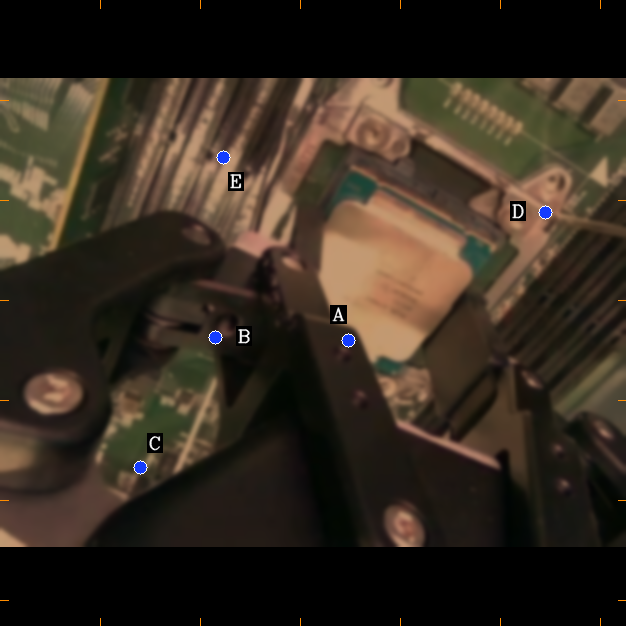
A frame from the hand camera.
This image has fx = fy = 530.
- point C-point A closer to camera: point A
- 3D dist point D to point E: 91 mm
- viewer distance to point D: 143 mm
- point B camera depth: 107 mm
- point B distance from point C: 135 mm
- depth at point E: 144 mm
